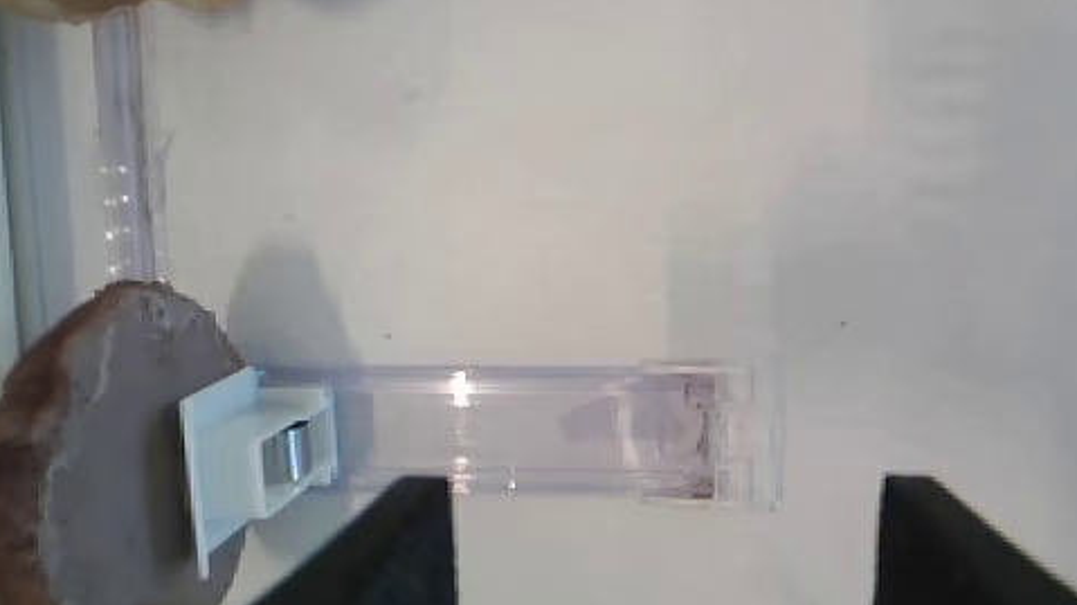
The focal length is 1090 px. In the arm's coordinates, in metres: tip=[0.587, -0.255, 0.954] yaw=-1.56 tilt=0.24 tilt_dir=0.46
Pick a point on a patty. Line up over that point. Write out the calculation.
Patty: at (88, 495)
Spot straight below the gripper: (725, 315)
Offset right in the picture ≈ -0.122 m
Offset up in the picture ≈ -0.026 m
Picture right, in the arm's axes = (cos(yaw), sin(yaw)) = (cos(-1.56), sin(-1.56)) = (0.011, -1.000)
Picture up, in the arm's axes = (-sin(yaw), cos(yaw)) = (1.000, 0.011)
Move = offset right * picture right + offset up * picture up = -0.122 * (0.011, -1.000) + (-0.026) * (1.000, 0.011) = (-0.027, 0.122) m
Goal = tip + move = (0.587, -0.255) + (-0.027, 0.122) = (0.560, -0.133) m
Length of the move = sqrt((-0.027)^2 + 0.122^2) = 0.125 m
Lined up before moving (within 0.02 m)? 0.125 >= 0.02, so no
